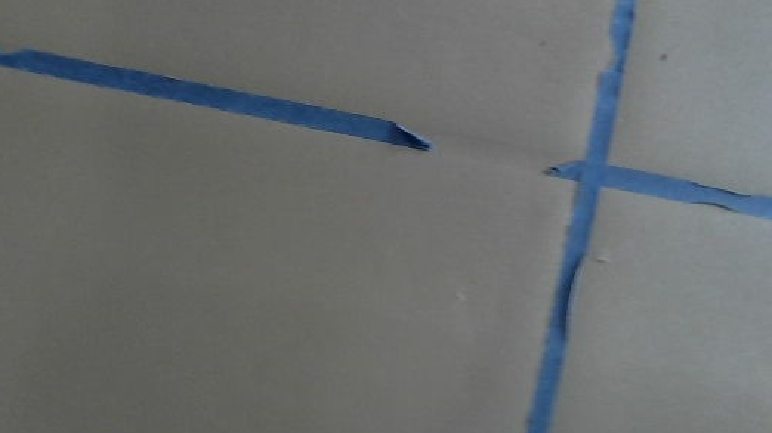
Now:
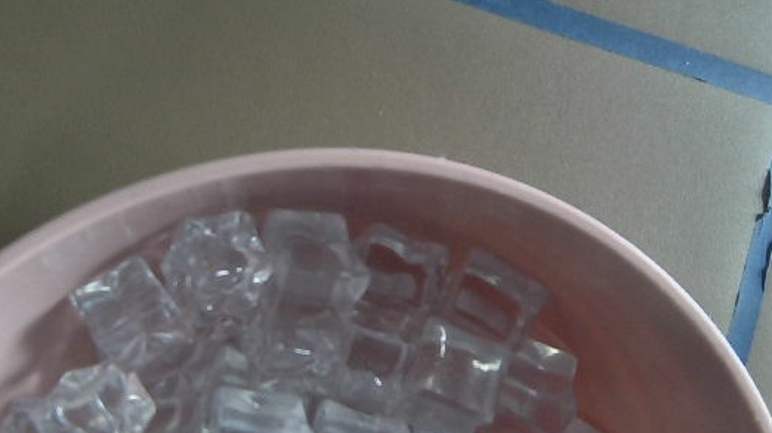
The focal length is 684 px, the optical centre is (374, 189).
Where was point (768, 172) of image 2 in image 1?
out of view
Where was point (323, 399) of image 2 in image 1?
out of view
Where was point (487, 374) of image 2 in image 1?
out of view
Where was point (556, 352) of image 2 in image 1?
out of view
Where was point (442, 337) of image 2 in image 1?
out of view
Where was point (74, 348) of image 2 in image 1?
out of view
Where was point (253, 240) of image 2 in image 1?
out of view
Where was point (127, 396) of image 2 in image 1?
out of view
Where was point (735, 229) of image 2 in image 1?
out of view
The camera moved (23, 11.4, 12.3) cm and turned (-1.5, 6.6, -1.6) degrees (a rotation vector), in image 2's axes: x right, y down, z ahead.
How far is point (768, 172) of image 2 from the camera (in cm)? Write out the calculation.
Match in image 1: out of view, so can't triangulate
Estimated depth: about 24.6 cm
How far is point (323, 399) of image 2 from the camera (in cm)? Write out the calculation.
Match in image 1: out of view, so can't triangulate
Estimated depth: about 16.9 cm
